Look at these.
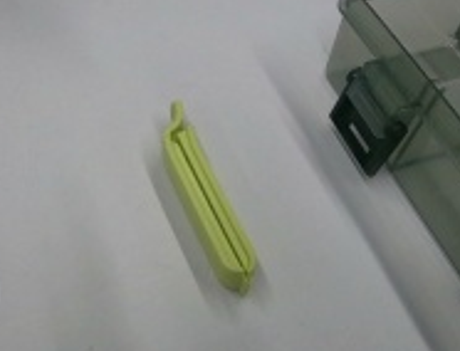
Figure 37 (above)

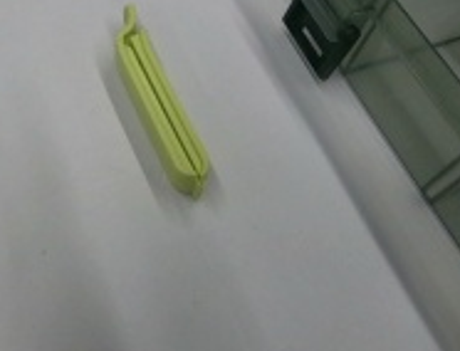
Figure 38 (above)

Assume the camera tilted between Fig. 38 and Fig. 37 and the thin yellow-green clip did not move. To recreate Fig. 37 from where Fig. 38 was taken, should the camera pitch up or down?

up

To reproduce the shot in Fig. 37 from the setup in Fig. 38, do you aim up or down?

up

